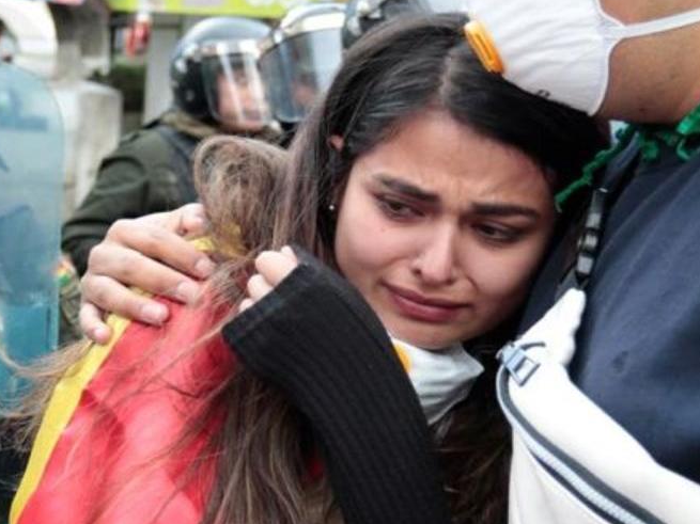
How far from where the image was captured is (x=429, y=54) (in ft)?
7.87

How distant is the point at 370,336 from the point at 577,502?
0.49 meters

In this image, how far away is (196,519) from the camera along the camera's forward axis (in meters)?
2.09

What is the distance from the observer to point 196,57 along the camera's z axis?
6526 millimetres

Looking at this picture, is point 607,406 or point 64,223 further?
point 64,223

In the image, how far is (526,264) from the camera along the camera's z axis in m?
2.24

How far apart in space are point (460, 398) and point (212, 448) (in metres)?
0.36

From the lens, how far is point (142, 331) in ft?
7.64

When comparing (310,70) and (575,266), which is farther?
(310,70)

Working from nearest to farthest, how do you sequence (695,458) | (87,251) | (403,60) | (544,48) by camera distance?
(695,458)
(544,48)
(403,60)
(87,251)

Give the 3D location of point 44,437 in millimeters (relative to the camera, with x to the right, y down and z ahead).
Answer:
(-432, 248, 2273)

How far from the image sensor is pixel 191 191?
5728 millimetres

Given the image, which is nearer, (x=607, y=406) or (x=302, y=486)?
(x=607, y=406)

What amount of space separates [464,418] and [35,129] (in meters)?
1.56

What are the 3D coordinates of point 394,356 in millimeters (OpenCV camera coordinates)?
(57, 120, 2043)

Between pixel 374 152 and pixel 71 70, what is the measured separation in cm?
2055

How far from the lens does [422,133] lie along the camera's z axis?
230 centimetres

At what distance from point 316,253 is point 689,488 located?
93cm

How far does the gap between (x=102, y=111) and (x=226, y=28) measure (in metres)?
13.0

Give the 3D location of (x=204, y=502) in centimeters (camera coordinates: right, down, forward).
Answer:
(-19, 31, 211)

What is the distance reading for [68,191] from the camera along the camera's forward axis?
1474cm

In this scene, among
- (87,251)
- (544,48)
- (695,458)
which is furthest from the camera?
(87,251)

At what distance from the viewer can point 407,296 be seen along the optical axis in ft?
7.38
